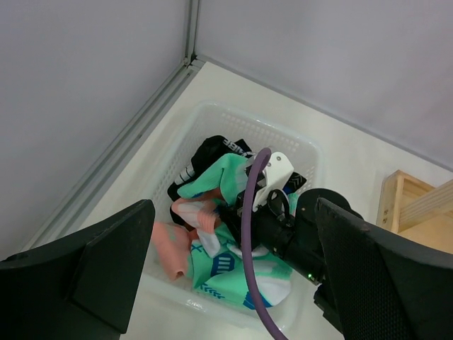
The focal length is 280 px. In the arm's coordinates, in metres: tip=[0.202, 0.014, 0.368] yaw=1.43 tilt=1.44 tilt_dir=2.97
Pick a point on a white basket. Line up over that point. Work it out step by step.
White basket: at (213, 117)
Spot straight below the gripper: (189, 291)
Error right in the image ≈ 0.019 m
Error up in the image ≈ 0.318 m
Image right, in the arm's axes = (cos(yaw), sin(yaw)) = (cos(1.43), sin(1.43)) = (0.140, 0.990)
Image up, in the arm's axes = (-sin(yaw), cos(yaw)) = (-0.990, 0.140)
Move = error right × image right + error up × image up = 0.019 × (0.140, 0.990) + 0.318 × (-0.990, 0.140) = (-0.312, 0.063) m
New position = tip + move = (0.202, 0.014) + (-0.312, 0.063) = (-0.110, 0.077) m
Length of the move = √((-0.312)² + 0.063²) = 0.318 m
Lined up to begin with (within 0.02 m)? 0.318 ≥ 0.02, so no
